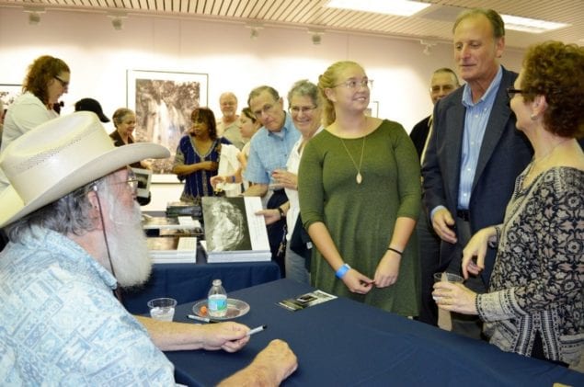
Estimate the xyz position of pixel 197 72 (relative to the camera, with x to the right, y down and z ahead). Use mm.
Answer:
(-1410, -1807, 6941)

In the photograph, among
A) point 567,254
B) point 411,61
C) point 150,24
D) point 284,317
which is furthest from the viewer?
point 411,61

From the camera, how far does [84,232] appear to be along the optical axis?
1112mm

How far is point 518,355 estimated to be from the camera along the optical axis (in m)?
1.32

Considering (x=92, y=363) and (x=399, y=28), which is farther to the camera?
(x=399, y=28)

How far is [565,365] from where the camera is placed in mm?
1427

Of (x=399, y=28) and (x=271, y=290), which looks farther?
(x=399, y=28)

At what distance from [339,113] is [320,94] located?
19.1 inches

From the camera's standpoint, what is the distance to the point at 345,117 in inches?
90.8

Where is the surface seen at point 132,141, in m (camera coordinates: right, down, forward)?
(-1.81, -0.60, 5.30)

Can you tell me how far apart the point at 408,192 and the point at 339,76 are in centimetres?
65

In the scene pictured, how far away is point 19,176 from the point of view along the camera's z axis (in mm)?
1076

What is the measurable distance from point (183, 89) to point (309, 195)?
5.15 meters

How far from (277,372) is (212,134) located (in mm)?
3537

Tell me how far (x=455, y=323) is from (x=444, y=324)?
152 centimetres

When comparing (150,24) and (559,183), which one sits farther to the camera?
(150,24)

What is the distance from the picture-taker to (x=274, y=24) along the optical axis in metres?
7.17

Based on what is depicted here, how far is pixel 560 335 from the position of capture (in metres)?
1.41

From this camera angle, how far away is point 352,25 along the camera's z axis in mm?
7195

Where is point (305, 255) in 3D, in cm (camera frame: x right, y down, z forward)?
(8, 34, 258)

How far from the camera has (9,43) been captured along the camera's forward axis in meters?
6.30

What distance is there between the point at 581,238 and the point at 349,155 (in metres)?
1.11

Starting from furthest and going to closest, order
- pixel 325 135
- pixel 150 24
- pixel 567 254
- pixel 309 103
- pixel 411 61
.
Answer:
pixel 411 61 → pixel 150 24 → pixel 309 103 → pixel 325 135 → pixel 567 254
